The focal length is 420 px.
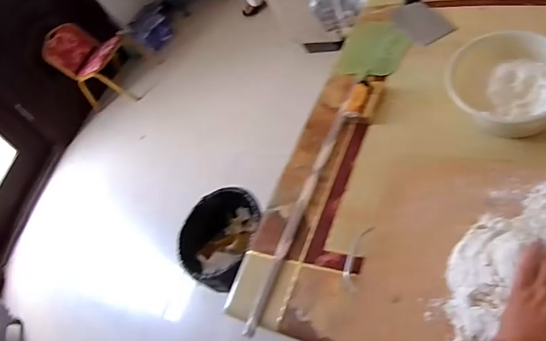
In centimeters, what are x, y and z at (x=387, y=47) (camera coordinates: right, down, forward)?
(23.2, -26.0, 82.7)

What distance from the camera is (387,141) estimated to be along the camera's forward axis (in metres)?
0.686

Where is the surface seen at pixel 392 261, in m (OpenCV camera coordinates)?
(0.160, 0.124, 0.538)

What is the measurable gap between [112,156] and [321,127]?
1610mm

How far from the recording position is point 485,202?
1.654 ft

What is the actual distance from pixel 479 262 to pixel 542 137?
0.247 metres

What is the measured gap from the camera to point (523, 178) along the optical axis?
503 mm

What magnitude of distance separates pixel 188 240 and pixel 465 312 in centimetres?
83.6

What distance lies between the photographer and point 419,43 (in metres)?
0.795

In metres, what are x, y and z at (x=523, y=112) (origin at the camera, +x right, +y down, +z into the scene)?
(0.368, -0.092, 0.538)

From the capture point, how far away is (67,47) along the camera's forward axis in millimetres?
2311

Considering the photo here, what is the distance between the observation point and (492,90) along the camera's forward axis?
58.7 centimetres

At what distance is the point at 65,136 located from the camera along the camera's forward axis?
2532mm

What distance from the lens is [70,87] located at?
98.40 inches

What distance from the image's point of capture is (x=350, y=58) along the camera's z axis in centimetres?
86.2
